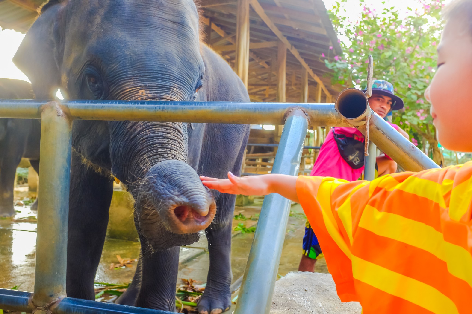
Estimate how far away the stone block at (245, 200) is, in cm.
788.7
